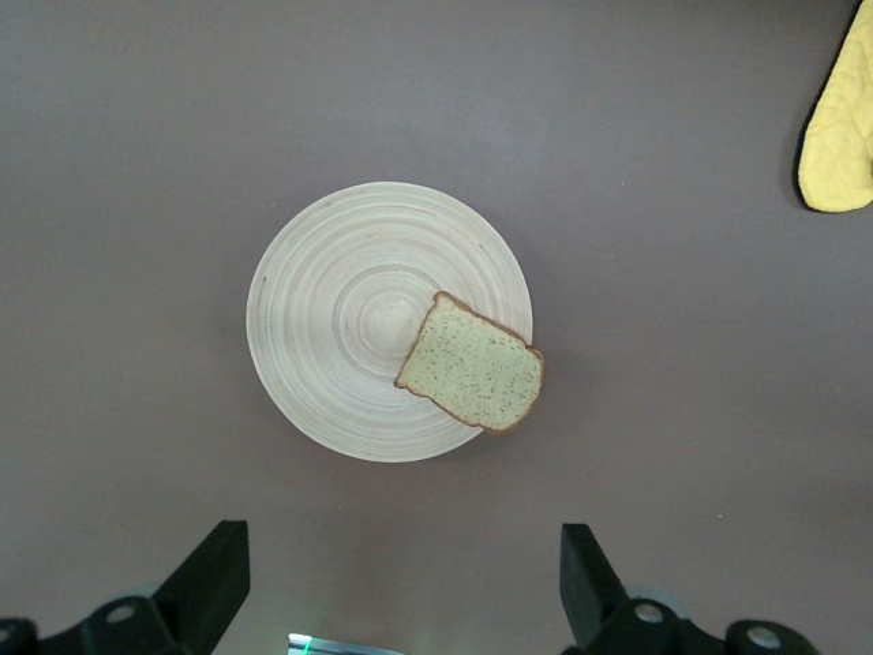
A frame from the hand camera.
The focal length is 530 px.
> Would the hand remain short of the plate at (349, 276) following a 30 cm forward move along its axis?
Yes
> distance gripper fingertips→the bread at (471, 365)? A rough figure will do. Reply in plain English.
That's about 39 cm.
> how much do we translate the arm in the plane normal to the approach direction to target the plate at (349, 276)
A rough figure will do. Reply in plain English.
Roughly 9 cm left and 9 cm up.
